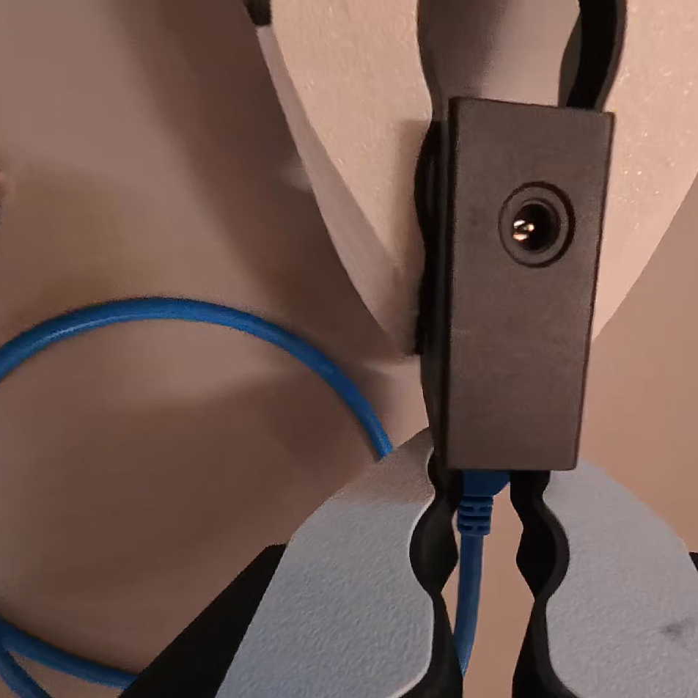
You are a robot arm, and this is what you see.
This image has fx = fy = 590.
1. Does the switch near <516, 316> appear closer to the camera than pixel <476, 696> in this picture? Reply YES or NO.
YES.
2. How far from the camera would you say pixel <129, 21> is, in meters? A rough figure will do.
Approximately 0.20 meters.
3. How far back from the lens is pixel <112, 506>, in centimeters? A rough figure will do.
Approximately 23 centimeters.
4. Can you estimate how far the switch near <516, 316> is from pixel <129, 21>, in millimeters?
My estimate is 161 millimeters.
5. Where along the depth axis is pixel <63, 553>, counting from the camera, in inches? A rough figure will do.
That's 9 inches.
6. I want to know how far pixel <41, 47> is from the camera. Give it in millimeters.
Maybe 206 millimeters.
